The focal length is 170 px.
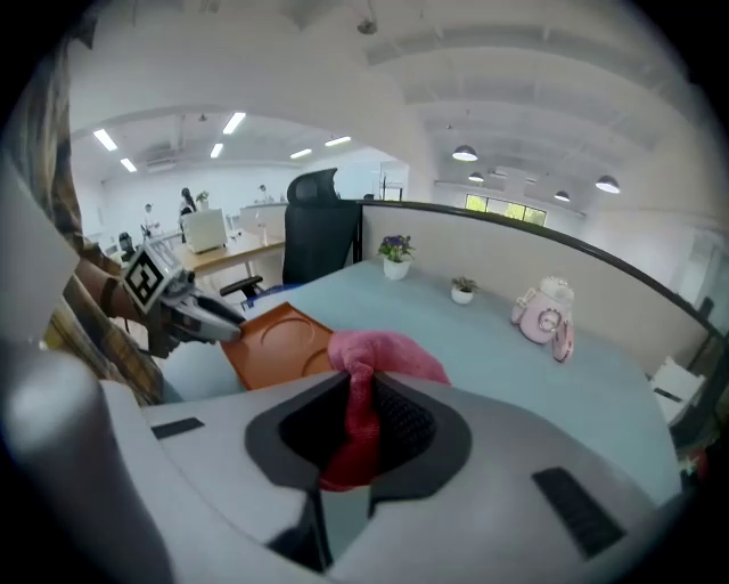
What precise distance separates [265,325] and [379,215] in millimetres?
610

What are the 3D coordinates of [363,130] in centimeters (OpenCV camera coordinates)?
(-2.7, -299.7, 260.7)

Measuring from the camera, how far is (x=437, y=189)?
5069 millimetres

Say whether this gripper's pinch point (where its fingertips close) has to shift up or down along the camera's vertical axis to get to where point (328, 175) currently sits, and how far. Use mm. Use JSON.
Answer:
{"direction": "up", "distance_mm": 528}

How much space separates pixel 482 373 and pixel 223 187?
20.293 ft

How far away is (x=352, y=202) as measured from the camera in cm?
65.6

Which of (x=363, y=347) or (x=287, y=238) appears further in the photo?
(x=287, y=238)

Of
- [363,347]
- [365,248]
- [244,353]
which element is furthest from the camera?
[365,248]

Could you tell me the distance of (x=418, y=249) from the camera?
2.110ft

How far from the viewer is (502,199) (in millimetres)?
4089

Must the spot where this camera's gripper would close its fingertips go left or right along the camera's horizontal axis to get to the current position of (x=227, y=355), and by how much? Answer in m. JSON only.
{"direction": "left", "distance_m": 0.197}

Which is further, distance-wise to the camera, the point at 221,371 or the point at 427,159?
the point at 427,159

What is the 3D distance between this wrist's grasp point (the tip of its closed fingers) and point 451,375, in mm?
256

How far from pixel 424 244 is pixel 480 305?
0.970 feet

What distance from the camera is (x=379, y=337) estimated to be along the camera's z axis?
0.392ft

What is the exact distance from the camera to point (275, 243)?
1073 mm

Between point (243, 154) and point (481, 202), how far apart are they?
7.295 meters

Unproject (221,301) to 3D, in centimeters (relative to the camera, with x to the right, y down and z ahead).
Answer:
(-24.7, 2.5, 24.3)

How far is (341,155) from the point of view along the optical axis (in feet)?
15.184

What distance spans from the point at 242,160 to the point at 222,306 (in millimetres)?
5981

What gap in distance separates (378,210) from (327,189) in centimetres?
23.7

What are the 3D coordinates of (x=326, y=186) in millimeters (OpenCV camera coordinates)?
(-167, -430, 662)

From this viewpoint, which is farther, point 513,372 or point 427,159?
point 427,159

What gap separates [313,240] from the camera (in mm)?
808

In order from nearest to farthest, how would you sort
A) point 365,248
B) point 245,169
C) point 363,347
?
point 363,347 < point 365,248 < point 245,169

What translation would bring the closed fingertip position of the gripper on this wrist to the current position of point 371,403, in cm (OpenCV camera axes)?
(1.1, 1.8, -1.3)

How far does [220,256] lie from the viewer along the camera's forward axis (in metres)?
0.836
